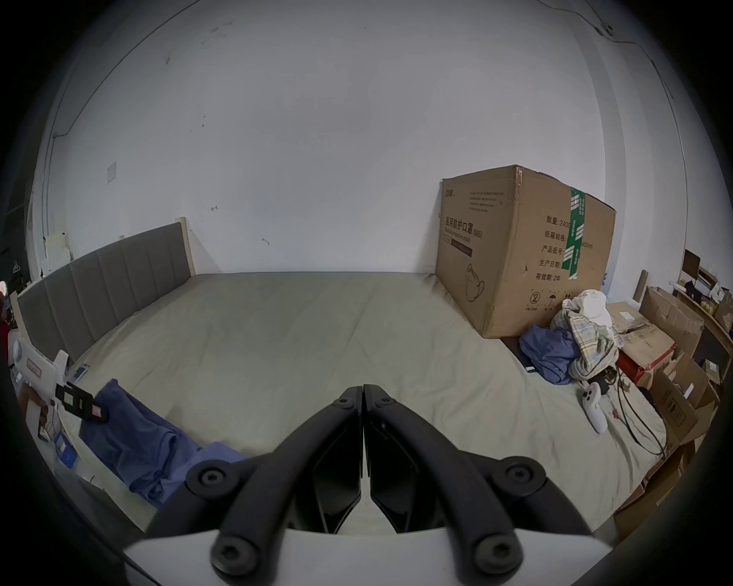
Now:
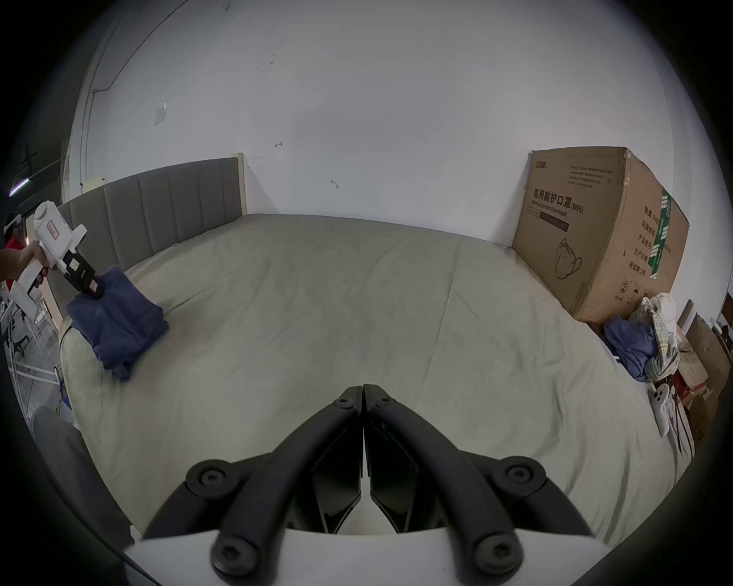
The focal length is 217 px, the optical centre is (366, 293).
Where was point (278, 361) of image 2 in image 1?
[216, 410]
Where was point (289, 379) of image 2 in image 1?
[223, 421]
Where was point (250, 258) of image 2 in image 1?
[196, 326]
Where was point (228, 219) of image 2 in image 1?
[179, 282]
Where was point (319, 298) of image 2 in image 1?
[245, 359]
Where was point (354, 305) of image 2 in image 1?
[269, 362]
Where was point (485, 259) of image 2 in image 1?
[398, 296]
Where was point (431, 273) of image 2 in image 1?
[339, 322]
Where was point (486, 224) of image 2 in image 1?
[407, 257]
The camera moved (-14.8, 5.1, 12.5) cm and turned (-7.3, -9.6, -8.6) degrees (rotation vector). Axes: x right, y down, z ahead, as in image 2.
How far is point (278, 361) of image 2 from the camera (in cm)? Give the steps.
Match in image 1: (216, 410)
Lens distortion: too large to triangulate
Estimated depth ≈ 28.0 cm
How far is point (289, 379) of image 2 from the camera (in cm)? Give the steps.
Match in image 1: (223, 421)
Lens distortion: too large to triangulate
Estimated depth ≈ 25.8 cm
